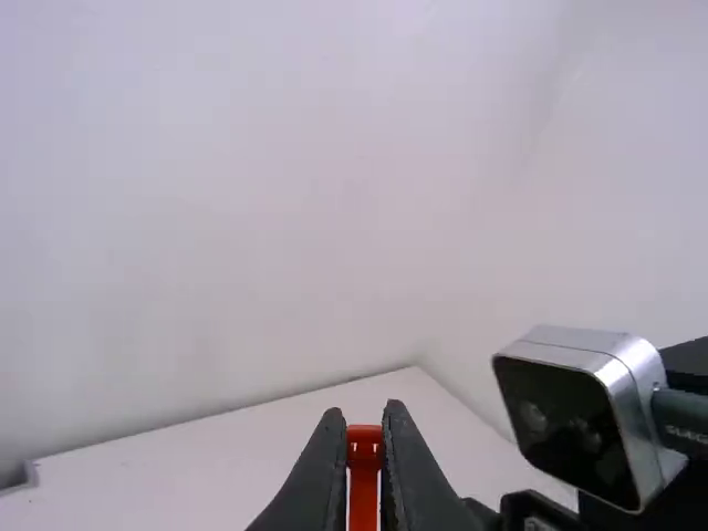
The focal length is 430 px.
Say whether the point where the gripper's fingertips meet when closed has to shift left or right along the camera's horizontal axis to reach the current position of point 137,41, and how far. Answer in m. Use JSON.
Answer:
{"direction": "left", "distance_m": 0.186}

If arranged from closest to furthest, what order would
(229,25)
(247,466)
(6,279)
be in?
1. (6,279)
2. (229,25)
3. (247,466)

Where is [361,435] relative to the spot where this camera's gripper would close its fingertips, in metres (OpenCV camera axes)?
(-0.001, -0.002, -0.011)

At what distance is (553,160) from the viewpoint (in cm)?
87.6

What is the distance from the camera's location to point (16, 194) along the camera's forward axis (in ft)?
1.107

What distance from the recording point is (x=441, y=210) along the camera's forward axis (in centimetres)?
80.3

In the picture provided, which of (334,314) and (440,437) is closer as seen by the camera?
(334,314)

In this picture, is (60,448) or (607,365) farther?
(60,448)

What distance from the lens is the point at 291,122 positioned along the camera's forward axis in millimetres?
486

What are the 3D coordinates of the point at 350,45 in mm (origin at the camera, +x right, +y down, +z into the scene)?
(-15, -254, 488)

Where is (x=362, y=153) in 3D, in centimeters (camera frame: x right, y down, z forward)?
(-0.2, -15.8, 58.6)

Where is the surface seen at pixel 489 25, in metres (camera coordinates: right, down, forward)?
(0.189, -0.366, 0.643)

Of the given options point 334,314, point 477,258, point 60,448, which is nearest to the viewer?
point 60,448

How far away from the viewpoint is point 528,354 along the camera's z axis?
13.0 centimetres

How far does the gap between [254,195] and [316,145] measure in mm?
99

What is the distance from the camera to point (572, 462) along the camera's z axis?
0.418 ft

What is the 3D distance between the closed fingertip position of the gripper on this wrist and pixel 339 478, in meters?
0.029

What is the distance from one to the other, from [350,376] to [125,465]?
438mm

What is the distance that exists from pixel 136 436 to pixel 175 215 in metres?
0.277

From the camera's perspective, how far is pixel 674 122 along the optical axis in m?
0.759

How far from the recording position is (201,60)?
39.1 cm

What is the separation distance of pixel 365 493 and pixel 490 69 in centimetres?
74.5

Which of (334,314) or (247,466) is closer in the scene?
(247,466)

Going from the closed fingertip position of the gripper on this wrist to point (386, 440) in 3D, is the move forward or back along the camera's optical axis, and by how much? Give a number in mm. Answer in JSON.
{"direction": "back", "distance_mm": 17}

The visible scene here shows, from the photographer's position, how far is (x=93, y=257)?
399 millimetres

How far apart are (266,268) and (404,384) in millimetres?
496

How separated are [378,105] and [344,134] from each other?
0.209 feet
